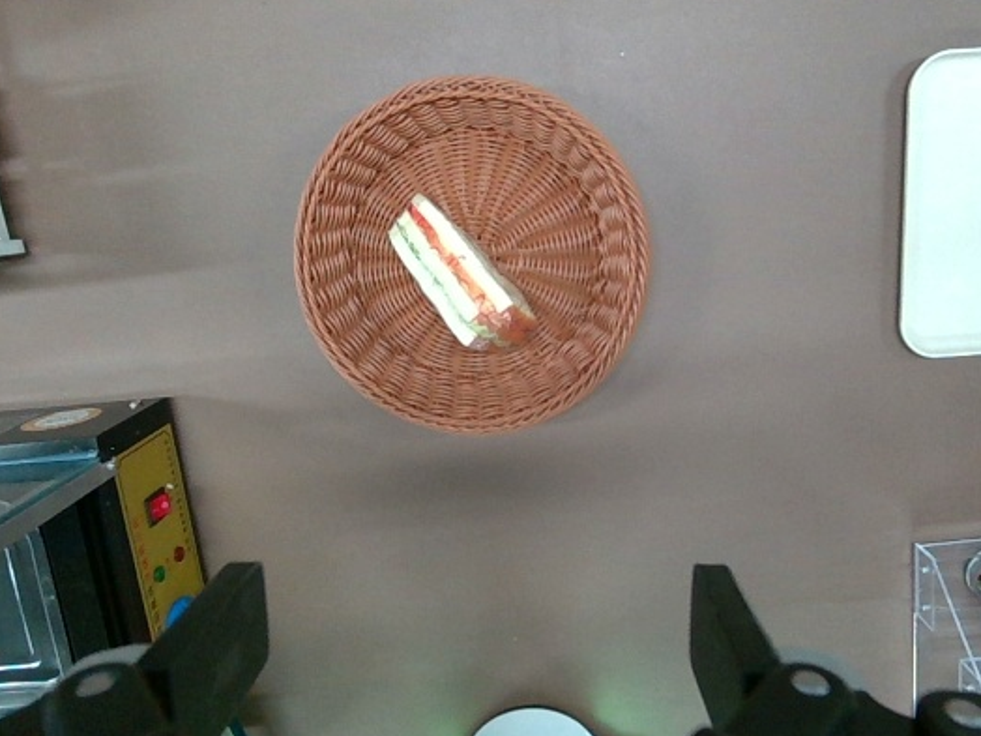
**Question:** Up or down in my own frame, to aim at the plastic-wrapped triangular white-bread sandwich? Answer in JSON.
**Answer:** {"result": "up"}

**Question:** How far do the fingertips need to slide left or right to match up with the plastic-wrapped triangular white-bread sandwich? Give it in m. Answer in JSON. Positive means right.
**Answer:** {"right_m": -0.027}

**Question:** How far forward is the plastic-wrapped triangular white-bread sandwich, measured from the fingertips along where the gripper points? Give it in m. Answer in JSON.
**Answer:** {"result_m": 0.379}

